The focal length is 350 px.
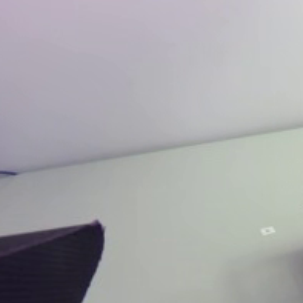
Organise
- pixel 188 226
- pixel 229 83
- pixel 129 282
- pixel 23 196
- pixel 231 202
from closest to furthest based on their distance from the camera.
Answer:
pixel 129 282 → pixel 188 226 → pixel 231 202 → pixel 23 196 → pixel 229 83

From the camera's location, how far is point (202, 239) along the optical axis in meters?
0.458

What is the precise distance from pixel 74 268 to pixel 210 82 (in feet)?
2.342

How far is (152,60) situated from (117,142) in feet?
0.668

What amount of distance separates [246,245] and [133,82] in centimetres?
46.1

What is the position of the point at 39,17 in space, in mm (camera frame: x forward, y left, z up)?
(704, 256, 289)

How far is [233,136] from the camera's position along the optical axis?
2.651 feet

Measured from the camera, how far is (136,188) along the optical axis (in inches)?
25.11

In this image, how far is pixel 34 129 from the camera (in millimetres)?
794

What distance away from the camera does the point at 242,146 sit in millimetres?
736

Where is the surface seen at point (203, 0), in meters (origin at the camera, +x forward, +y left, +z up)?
(0.694, -0.104, 0.324)

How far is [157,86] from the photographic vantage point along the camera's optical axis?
2.506 feet

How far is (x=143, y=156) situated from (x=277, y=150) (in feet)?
0.967

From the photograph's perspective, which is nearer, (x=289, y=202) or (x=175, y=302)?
(x=175, y=302)

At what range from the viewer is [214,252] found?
0.425 meters

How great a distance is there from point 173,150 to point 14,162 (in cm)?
39.3

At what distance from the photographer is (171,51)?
0.736 meters

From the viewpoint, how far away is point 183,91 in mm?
767

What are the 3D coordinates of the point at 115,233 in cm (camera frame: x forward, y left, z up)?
(51.2, 5.5, -12.1)

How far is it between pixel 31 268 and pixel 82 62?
0.717m

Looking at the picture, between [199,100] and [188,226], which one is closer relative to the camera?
[188,226]

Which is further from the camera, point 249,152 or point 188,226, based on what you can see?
point 249,152

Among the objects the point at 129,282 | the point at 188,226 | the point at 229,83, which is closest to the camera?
the point at 129,282
